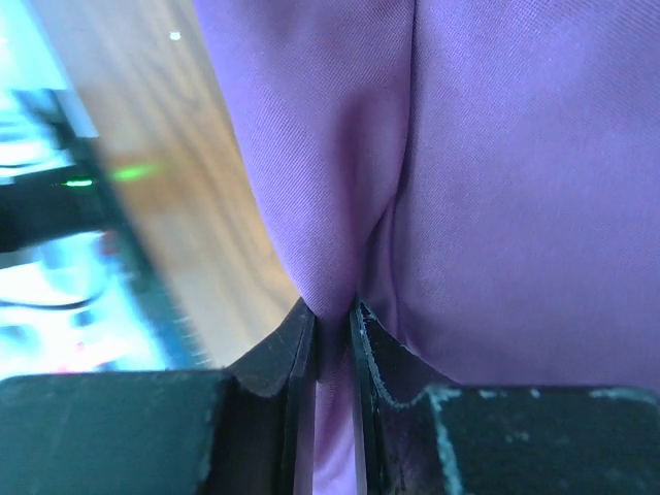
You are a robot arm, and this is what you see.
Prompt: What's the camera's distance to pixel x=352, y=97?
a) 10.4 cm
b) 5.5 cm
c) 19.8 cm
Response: a

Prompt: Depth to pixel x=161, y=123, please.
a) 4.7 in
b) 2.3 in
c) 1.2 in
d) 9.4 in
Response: d

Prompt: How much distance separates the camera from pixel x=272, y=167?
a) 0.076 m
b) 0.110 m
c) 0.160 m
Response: b

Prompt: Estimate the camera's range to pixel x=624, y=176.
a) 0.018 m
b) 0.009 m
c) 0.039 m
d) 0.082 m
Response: d

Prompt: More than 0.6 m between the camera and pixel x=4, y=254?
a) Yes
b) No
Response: b

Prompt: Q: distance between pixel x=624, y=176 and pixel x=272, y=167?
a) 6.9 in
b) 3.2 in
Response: b

